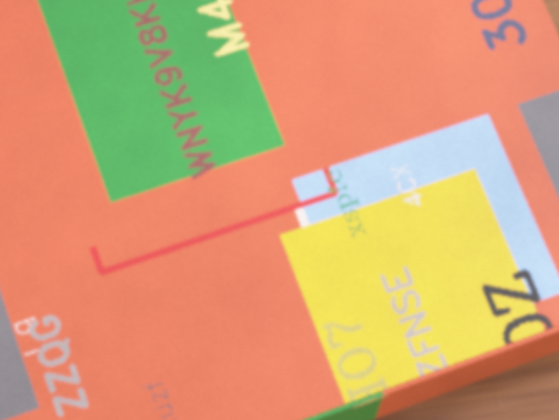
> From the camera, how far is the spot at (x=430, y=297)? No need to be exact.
459 mm.
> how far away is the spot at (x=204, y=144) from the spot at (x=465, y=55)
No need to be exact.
70 mm.
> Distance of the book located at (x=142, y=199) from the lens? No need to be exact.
465 mm.
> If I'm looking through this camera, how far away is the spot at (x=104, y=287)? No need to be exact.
457 mm.
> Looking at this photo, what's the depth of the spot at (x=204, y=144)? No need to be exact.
471 mm.
